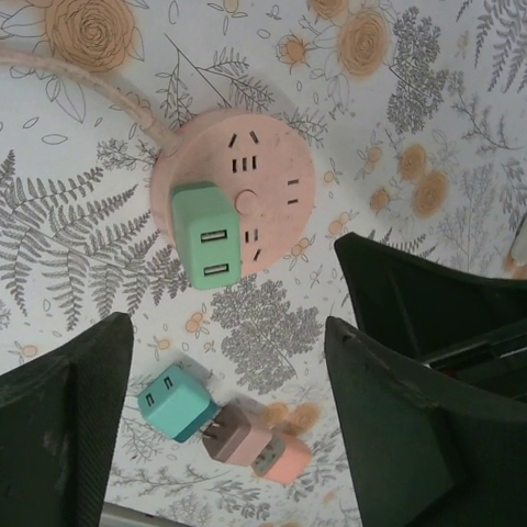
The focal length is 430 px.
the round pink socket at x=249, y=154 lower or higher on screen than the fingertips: Higher.
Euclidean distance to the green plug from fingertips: 59 mm.
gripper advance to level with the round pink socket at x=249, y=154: 124 mm.
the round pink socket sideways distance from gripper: Right by 13 mm.
